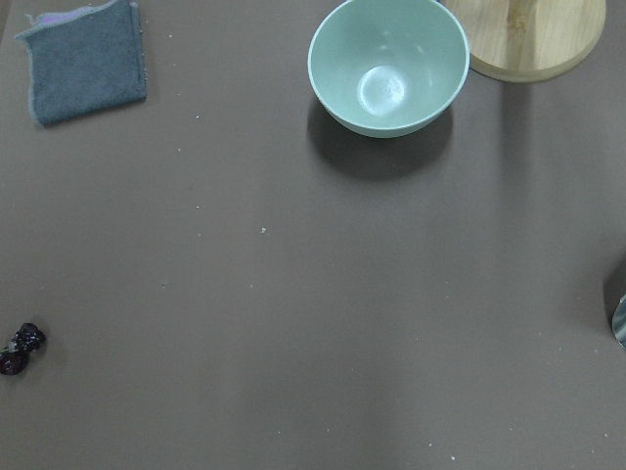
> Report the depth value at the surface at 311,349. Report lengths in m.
roughly 0.390m
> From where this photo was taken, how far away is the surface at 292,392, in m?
roughly 0.384m
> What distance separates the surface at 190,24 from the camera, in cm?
roughly 48.0cm
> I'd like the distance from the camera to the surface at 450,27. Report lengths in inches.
roughly 15.1in
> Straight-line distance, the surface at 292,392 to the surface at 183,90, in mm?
roughly 315mm
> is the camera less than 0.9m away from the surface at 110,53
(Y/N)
Y
